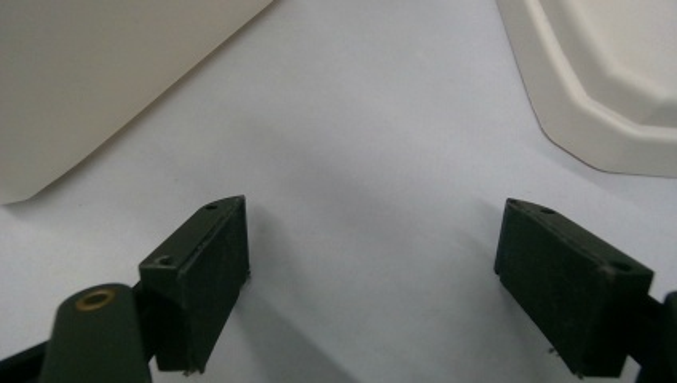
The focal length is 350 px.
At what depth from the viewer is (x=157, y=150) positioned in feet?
0.417

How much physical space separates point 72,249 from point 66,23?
6.7cm

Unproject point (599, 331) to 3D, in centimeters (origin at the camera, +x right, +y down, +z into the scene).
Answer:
(4.7, 2.5, 6.1)

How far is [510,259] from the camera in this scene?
0.279 ft

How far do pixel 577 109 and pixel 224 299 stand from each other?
0.396 feet

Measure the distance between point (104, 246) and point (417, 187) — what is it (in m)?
0.103

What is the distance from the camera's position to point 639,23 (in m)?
0.114

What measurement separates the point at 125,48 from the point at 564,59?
0.148 meters

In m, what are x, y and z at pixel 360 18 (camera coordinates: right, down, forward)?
(0.010, -0.080, 0.161)

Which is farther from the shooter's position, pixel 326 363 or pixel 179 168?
pixel 179 168

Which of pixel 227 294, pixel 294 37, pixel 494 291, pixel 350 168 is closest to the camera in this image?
pixel 227 294

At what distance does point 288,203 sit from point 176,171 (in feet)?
0.140

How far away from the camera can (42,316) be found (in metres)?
0.097

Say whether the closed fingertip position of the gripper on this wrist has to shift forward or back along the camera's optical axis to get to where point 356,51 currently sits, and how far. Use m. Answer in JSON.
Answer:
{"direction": "forward", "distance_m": 0.038}

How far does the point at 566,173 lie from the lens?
4.71 inches

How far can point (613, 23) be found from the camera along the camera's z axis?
115 mm

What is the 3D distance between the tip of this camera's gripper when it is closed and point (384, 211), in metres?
0.006

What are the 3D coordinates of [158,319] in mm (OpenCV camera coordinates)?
(-31, 23, 60)

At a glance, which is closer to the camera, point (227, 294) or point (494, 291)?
point (227, 294)

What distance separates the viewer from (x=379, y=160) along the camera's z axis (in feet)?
0.406

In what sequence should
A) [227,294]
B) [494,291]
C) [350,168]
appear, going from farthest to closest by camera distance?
[350,168]
[494,291]
[227,294]

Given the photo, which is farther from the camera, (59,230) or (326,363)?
(59,230)

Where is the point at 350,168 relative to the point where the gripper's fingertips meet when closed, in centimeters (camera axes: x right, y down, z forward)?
(-0.4, -1.5, 1.0)

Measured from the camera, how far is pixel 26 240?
0.365 feet

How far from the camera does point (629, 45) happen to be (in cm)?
10.9

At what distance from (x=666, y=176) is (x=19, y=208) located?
0.219 meters

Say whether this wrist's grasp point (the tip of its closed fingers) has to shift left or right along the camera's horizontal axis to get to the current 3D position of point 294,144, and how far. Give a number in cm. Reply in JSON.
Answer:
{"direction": "left", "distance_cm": 2.5}
